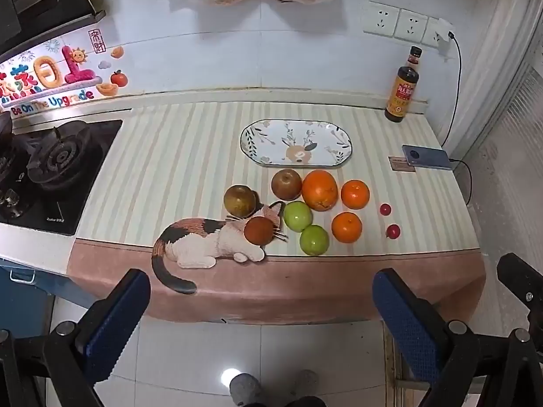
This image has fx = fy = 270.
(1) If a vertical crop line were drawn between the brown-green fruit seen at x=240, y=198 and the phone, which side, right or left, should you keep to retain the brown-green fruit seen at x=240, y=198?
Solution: Left.
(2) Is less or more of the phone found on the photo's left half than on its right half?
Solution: Less.
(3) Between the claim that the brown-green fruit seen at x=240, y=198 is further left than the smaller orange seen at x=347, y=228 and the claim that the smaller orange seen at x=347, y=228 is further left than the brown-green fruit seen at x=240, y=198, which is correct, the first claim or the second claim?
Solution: The first claim.
